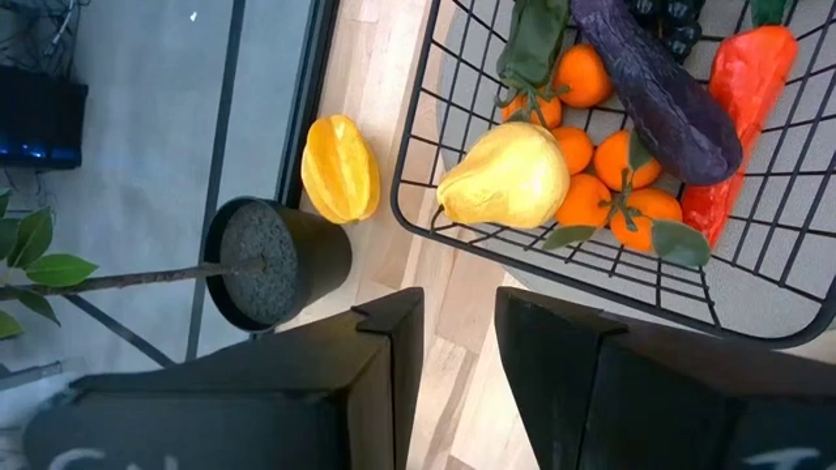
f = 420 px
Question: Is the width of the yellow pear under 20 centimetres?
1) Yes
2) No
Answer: 1

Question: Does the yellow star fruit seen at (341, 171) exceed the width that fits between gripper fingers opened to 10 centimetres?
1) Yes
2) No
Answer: 2

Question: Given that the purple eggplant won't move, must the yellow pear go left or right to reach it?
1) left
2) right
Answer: 2

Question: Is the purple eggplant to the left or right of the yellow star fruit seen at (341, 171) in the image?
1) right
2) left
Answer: 1

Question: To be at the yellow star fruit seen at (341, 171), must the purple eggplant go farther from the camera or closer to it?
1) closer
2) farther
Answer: 2

